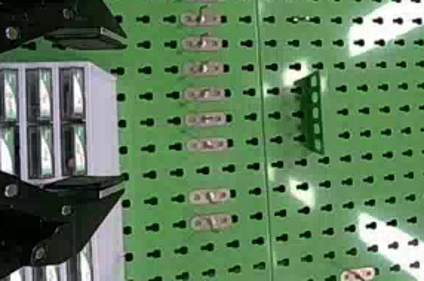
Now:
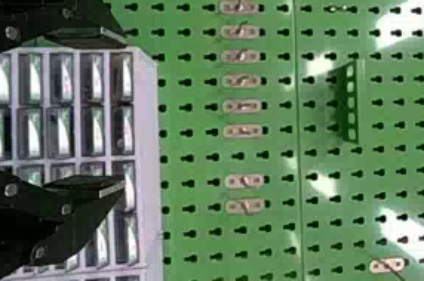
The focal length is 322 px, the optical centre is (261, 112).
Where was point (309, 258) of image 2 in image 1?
[279, 272]
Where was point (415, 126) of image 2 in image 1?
[381, 134]
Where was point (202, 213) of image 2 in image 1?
[166, 232]
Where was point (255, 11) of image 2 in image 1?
[218, 22]
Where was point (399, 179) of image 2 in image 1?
[367, 188]
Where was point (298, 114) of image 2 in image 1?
[264, 126]
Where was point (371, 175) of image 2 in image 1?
[339, 185]
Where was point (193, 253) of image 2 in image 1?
[157, 274]
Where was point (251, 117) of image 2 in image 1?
[215, 130]
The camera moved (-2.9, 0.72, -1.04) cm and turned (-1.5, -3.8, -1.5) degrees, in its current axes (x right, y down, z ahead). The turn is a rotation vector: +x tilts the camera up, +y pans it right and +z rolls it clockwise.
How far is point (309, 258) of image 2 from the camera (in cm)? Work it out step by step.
Same point in image 1: (279, 272)
Lens distortion: small
Corrected for the turn = (279, 272) rotated by (1.5, 3.8, 1.5) degrees = (296, 263)
Parallax in x = 296 - 309 = -13 px
Pixels from centre = 296 - 261 = 35 px
Depth = (focal length · move right - pixels from centre · move ahead) / parallax = (322 · (-2.9) - 35 · (-1.04)) / (-13) = (-933.8 - (-36.4)) / (-13) = -897.4 / (-13) = 69.0 cm
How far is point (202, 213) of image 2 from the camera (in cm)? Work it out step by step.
Same point in image 1: (166, 232)
Lens distortion: small
Corrected for the turn = (166, 232) rotated by (1.5, 3.8, 1.5) degrees = (187, 218)
Parallax in x = 187 - 202 = -15 px
Pixels from centre = 187 - 261 = -74 px
Depth = (focal length · move right - pixels from centre · move ahead) / parallax = (322 · (-2.9) - (-74) · (-1.04)) / (-15) = (-933.8 - 76.96) / (-15) = -1010.76 / (-15) = 67.4 cm
